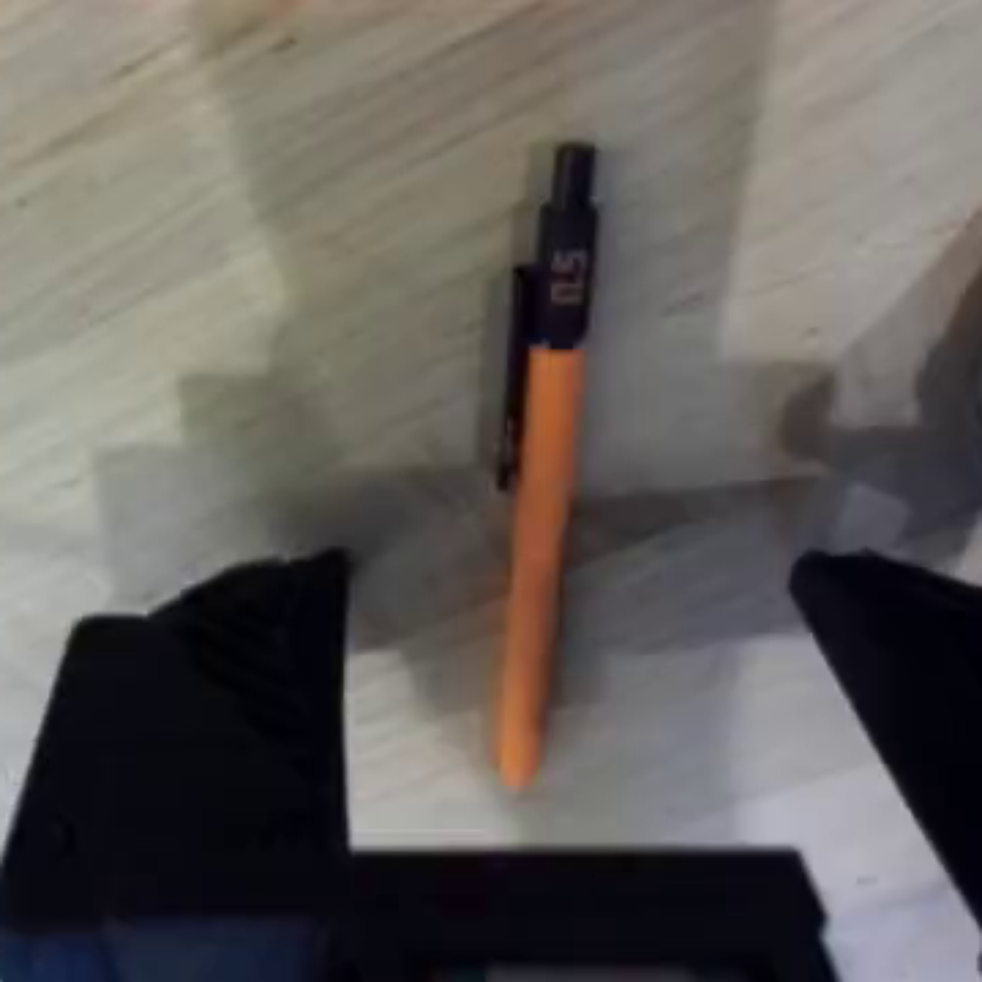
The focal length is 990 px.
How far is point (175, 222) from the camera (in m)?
0.167
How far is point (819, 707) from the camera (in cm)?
23.4
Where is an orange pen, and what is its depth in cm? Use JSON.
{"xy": [552, 285], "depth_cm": 16.6}
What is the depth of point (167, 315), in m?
0.175
